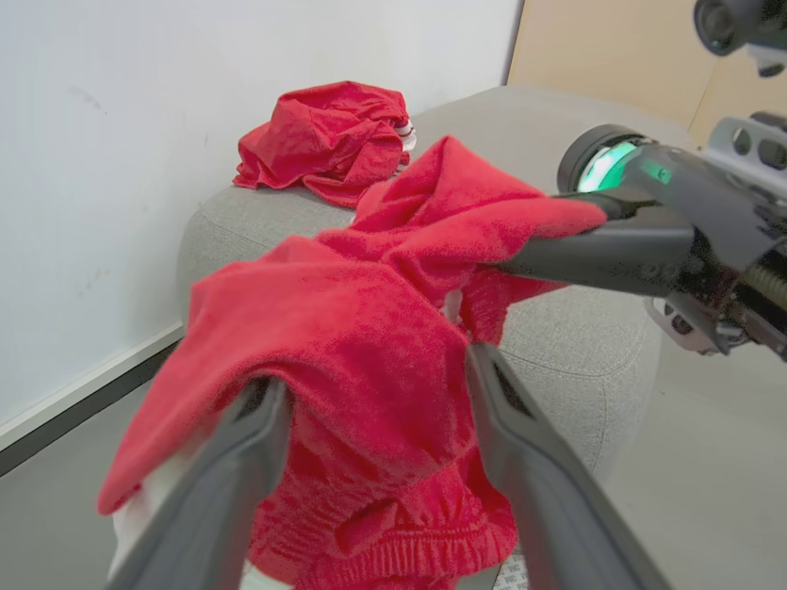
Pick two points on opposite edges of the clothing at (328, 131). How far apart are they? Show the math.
Physical span: about 13.5 cm
Edges: (316, 195), (339, 83)
Apparent span = sqrt((339 - 316)^2 + (195 - 83)^2) = 114 px
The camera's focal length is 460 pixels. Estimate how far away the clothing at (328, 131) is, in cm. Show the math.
Depth = focal length * physical span / apparent span = 460 * 13.5 / 114 = 54.5 cm
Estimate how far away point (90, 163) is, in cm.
55.8
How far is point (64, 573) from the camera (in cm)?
52.3
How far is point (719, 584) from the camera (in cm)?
56.1
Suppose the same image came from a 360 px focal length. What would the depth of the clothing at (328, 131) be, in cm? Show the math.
Depth = focal length * physical span / apparent span = 360 * 13.5 / 114 = 42.6 cm
